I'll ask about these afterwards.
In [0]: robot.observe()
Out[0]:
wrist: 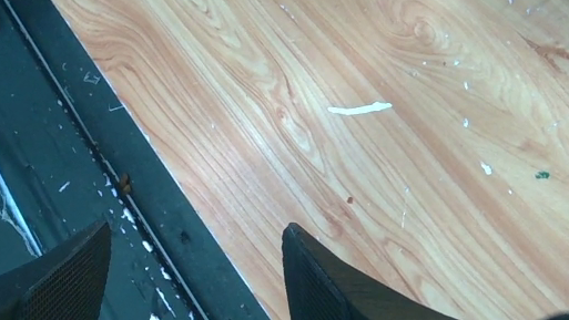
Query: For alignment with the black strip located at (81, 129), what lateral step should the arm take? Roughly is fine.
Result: left: 8 cm
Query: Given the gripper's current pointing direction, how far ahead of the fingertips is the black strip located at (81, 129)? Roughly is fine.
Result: about 14 cm
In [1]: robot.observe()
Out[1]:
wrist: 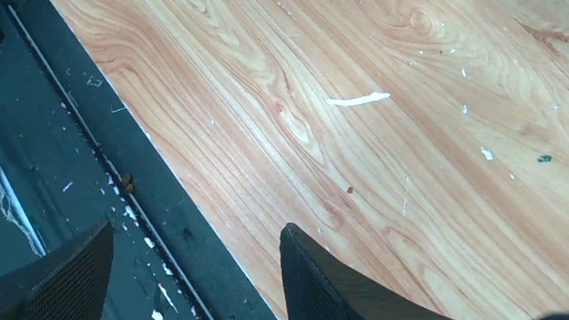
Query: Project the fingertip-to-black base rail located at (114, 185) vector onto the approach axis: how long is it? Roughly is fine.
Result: about 11 cm
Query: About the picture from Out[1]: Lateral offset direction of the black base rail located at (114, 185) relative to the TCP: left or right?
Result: left
